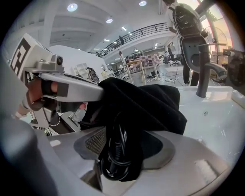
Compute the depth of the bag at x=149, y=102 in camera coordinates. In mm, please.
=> 107 millimeters.
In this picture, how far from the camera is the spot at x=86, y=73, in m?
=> 3.04 meters.
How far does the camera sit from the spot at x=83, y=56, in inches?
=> That's 113 inches.
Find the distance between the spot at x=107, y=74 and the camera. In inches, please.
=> That's 171 inches.
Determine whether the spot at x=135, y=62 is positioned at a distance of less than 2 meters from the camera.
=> Yes.
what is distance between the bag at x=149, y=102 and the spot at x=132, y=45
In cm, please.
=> approx 638 centimeters
